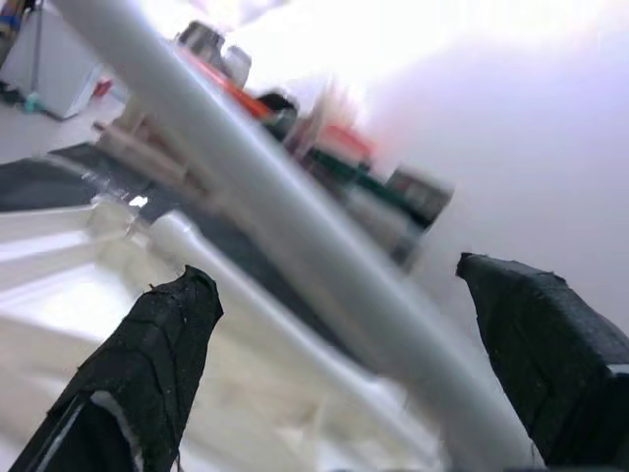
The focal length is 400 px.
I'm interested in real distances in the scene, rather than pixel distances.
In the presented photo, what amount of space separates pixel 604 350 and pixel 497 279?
2.7cm

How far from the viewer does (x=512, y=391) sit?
3.11 inches

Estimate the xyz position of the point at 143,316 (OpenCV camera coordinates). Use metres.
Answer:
(-0.032, 0.015, 0.075)

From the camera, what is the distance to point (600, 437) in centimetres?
6.2

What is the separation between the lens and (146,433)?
0.218 feet

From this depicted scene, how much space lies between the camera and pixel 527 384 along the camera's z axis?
0.246ft

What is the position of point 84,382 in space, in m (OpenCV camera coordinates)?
(-0.035, 0.022, 0.061)

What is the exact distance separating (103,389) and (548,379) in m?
0.074

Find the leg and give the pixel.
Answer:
[295,236]

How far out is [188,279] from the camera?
9.3 cm

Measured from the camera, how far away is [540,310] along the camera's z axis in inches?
2.91

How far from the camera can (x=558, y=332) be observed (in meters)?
0.069

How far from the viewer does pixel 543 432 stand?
70 mm
